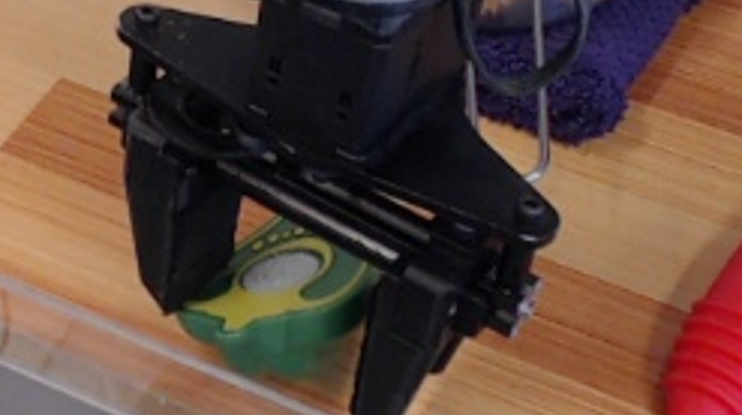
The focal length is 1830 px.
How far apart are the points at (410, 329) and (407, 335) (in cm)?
0.2
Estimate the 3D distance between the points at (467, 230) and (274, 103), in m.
0.046
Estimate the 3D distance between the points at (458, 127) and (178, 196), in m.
0.063
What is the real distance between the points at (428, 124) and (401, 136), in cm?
0.7
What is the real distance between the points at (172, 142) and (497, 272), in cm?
7.4
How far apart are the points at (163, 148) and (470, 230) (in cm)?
6.7
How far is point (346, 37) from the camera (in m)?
0.342
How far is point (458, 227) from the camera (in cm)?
36.5
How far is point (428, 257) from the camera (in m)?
0.362
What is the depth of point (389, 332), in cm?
37.1
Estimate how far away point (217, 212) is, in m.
0.415
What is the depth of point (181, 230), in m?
0.402
